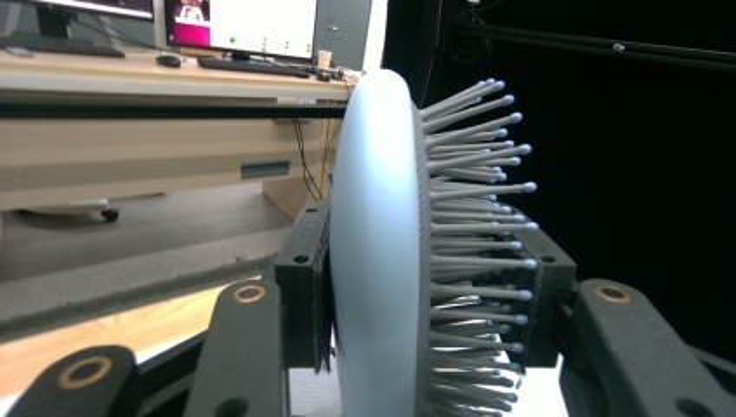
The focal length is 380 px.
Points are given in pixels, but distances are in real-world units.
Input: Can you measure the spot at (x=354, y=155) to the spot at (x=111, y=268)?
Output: 165.3 centimeters
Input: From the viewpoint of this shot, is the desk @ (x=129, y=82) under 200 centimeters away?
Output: yes
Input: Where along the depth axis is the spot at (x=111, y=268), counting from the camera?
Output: 140.4 centimeters
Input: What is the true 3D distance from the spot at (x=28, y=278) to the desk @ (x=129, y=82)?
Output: 79.8 centimeters
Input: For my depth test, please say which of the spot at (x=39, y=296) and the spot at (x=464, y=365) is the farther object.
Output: the spot at (x=39, y=296)
